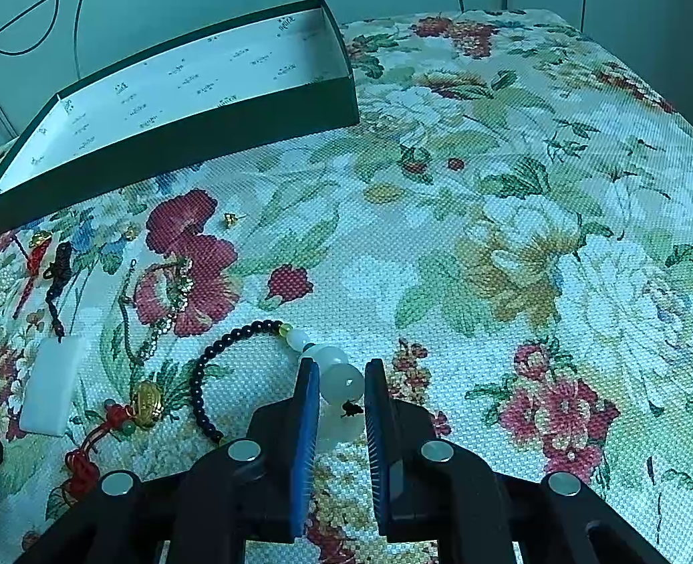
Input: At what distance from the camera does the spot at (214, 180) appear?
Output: I'd estimate 24.1 cm.
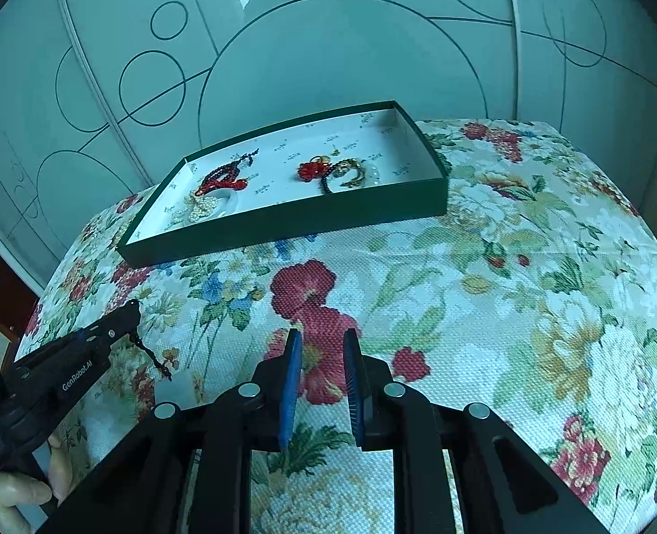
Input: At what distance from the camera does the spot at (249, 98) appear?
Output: I'd estimate 36.5 cm.
